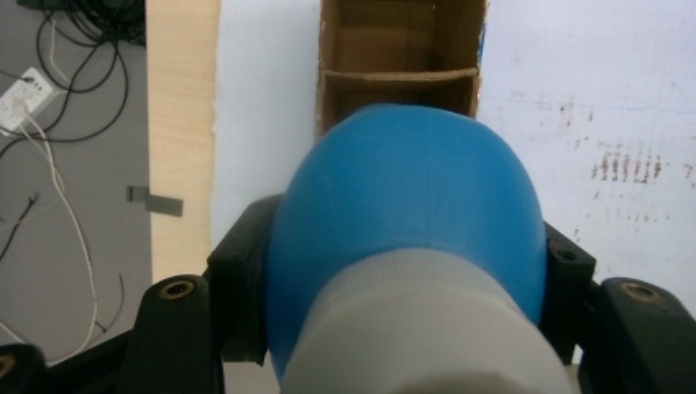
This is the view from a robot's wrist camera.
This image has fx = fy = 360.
Please compare the surface at (82, 84) and the box at (398, 56) and say which is nearer to the camera. Tell me briefly. That's the box at (398, 56).
How far would I have to move to get from the box at (398, 56) to the surface at (174, 319) in a straight line, in centimetres? Tell me briefly. About 36.1cm apart.
64cm — is the surface at (20, 120) closer than that to the camera? Write 1 for yes and 0 for no. 0
quick q: the surface at (276, 66) farther from cam than the surface at (125, 268)? Write 1 for yes and 0 for no. 0
i need the depth for the surface at (174, 319)
Give it in centimetres. Tell me briefly. I'd say 6.1cm.
